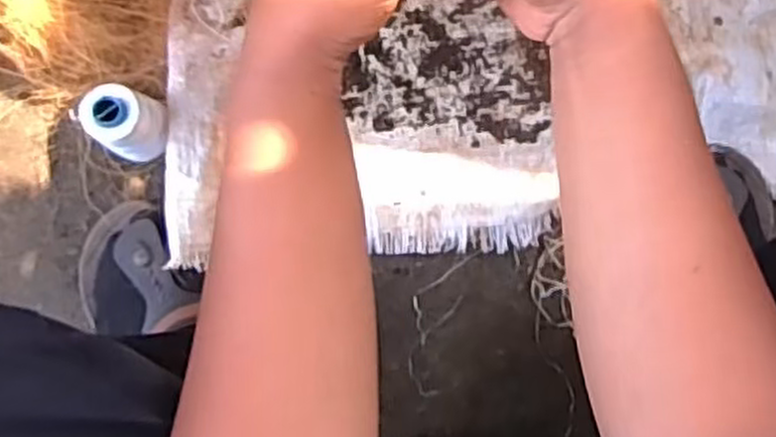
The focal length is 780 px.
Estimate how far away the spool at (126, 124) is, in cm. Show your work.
Edge pixels: (74, 116), (167, 116)
Actual span ≈ 8.2 cm
Span in the image = 167 - 74 = 93 px
Depth = focal length * actual span / span in the image = 780 * 8.2 / 93 = 68.8 cm
